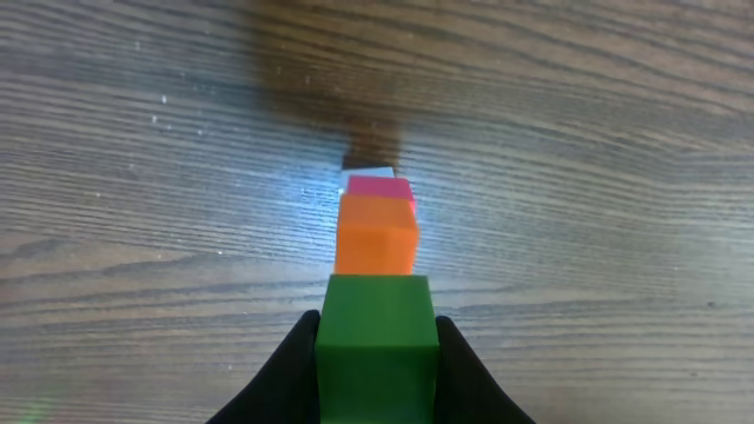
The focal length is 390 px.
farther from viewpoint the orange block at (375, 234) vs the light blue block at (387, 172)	the light blue block
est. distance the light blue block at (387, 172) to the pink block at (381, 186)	38 millimetres
